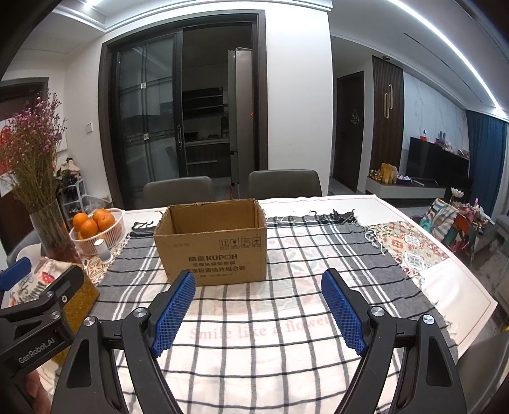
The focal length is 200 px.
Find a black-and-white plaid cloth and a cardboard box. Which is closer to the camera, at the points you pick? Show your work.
Black-and-white plaid cloth: at (260, 347), depth ≈ 29.7 cm
Cardboard box: at (218, 240), depth ≈ 37.3 cm
Comparison: 29.7 < 37.3
Answer: black-and-white plaid cloth
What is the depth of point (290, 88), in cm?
134.8
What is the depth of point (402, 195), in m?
2.34
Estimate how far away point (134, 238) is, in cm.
61.1
